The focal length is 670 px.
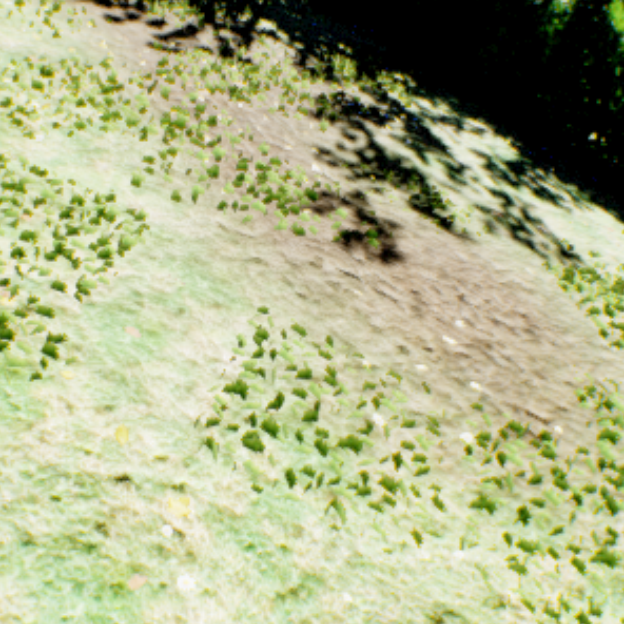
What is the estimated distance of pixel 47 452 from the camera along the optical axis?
9.84ft

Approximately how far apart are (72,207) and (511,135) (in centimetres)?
855

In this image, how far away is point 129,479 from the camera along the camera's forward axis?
3102mm

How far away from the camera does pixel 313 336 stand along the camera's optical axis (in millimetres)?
4601

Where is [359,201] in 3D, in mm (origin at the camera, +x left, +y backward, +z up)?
(-440, -6771, 1119)

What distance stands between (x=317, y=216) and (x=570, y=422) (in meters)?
2.55

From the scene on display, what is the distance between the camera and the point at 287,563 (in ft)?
10.3

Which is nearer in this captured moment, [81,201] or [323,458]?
[323,458]

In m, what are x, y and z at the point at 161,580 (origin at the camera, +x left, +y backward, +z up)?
(0.63, -2.79, -1.10)

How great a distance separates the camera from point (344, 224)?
243 inches

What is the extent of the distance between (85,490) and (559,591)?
2482 mm

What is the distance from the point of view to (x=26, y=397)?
318 centimetres

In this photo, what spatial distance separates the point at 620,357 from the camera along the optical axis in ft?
19.5

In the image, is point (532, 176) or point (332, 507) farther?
point (532, 176)

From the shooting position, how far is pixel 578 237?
8207 millimetres

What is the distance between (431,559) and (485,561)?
1.21 feet

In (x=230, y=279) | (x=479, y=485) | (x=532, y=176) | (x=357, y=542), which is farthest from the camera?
(x=532, y=176)

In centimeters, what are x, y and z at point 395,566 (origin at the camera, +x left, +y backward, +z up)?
(-38, -340, -122)

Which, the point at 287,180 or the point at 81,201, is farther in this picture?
the point at 287,180

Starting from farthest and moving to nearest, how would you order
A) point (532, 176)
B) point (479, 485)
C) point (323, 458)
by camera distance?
1. point (532, 176)
2. point (479, 485)
3. point (323, 458)

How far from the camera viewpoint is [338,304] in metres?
5.00

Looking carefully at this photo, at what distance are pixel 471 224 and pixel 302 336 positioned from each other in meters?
3.44

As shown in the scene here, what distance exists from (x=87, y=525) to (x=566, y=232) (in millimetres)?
6835
